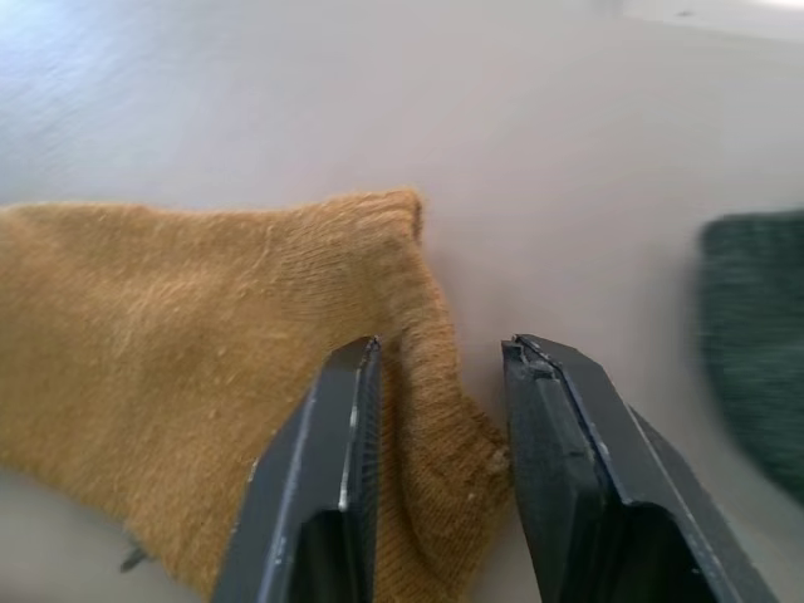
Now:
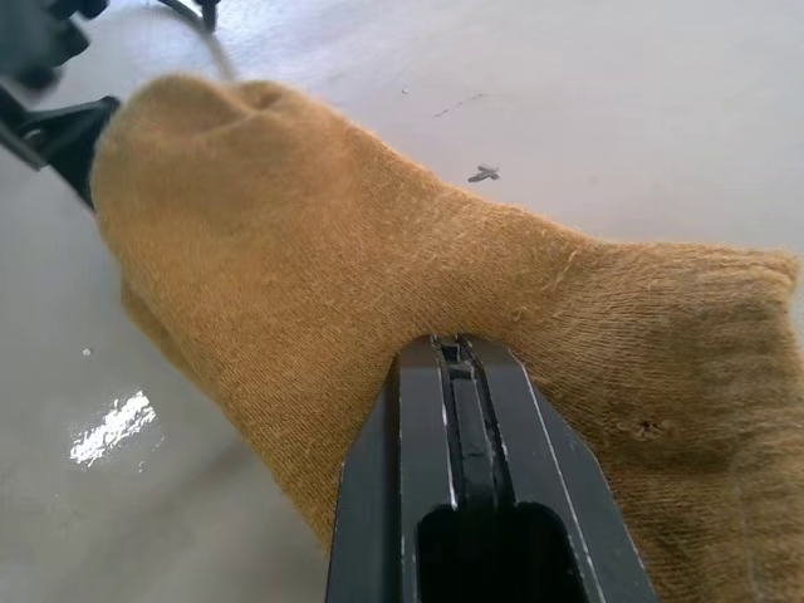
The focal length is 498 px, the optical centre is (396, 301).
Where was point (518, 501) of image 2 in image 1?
on the gripper
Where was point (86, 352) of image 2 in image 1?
out of view
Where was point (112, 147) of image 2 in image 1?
out of view
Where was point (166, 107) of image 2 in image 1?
out of view
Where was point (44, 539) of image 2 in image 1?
out of view
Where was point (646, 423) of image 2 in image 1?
moved
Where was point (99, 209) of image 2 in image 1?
out of view
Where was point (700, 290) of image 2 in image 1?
moved
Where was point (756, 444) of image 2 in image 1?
moved
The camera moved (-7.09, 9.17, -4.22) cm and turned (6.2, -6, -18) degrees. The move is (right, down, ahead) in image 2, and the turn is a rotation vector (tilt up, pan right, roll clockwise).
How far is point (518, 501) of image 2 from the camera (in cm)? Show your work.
In image 1: it moves with the camera, so can't triangulate
Depth by eye ≈ 5.7 cm
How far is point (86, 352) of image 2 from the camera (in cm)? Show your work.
In image 1: out of view, so can't triangulate
Depth by eye ≈ 13.3 cm
